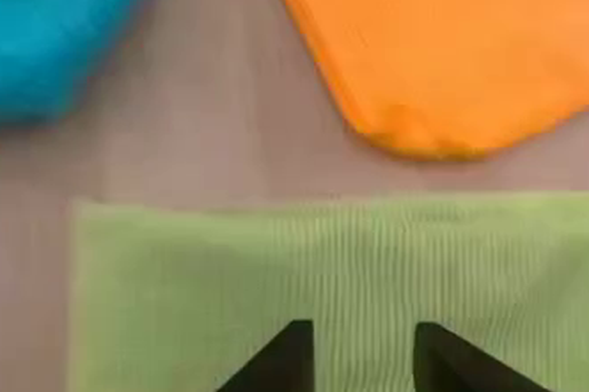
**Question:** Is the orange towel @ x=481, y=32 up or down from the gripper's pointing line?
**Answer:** up

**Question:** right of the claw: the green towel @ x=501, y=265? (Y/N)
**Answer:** Y.

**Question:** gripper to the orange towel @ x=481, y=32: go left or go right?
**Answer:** right

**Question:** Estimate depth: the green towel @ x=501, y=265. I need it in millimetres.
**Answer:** 168

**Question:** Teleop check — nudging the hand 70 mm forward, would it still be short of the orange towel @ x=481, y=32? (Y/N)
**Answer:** Y.

